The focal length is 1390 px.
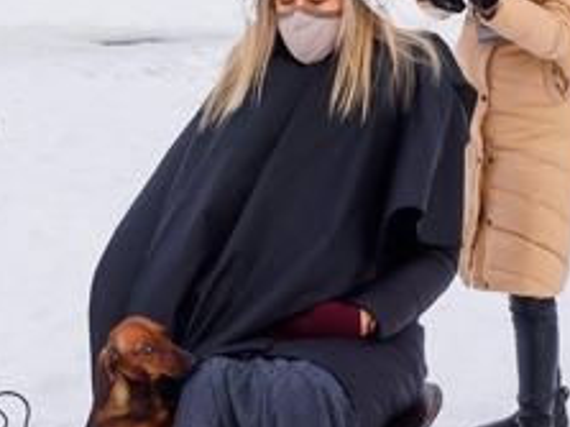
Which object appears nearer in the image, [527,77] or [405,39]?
[405,39]

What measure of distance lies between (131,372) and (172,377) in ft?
0.26

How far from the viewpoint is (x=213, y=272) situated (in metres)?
2.59

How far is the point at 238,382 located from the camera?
236 cm

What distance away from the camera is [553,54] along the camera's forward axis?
3.07 m

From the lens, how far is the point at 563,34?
3.07m

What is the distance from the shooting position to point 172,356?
7.97 ft

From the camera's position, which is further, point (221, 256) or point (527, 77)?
point (527, 77)

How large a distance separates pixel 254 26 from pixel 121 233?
0.48 m

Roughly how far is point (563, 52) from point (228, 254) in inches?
39.1

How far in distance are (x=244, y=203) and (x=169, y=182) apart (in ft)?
0.65

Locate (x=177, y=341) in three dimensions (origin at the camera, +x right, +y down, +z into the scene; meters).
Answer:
(-0.20, 0.24, 2.64)

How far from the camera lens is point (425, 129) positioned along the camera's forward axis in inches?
102

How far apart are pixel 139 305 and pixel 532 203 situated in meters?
1.10

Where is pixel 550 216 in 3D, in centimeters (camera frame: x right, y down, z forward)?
(63, 1, 329)

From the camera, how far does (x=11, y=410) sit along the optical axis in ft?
13.5

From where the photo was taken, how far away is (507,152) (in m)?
3.30

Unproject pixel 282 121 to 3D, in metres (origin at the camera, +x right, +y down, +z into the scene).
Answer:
(0.00, -0.17, 2.63)

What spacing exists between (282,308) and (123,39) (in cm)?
993

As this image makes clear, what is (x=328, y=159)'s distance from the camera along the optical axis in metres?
2.58
